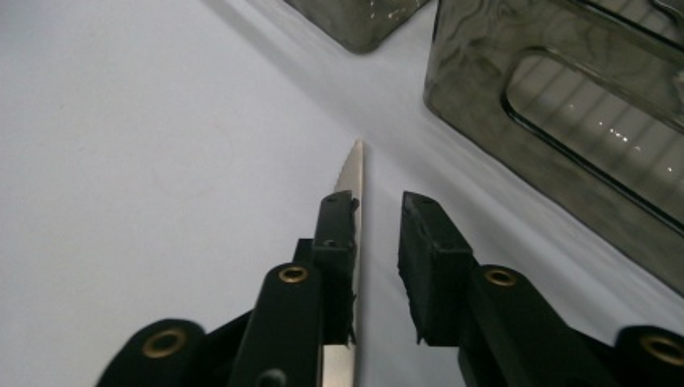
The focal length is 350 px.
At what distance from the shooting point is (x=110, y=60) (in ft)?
0.63

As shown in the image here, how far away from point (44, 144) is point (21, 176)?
0.02 metres

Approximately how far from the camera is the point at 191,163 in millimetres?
164

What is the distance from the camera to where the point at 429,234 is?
0.259 feet

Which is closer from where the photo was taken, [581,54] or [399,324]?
[581,54]

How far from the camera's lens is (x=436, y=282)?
7.3cm

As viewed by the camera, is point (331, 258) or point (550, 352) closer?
point (550, 352)

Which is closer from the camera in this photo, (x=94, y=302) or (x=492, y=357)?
(x=492, y=357)

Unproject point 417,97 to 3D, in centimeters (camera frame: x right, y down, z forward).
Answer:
(3.5, -4.4, 16.1)

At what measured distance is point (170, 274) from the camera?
147mm

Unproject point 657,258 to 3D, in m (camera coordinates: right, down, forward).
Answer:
(0.105, 0.022, 0.115)

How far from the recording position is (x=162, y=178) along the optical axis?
16.3 cm

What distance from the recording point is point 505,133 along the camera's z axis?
0.13 metres

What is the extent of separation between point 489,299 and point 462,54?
0.09m

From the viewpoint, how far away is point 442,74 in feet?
0.43

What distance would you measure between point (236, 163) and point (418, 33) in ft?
0.36

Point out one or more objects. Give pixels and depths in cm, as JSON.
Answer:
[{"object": "blade", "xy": [354, 174], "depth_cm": 14.8}]

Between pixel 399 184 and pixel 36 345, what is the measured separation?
164mm
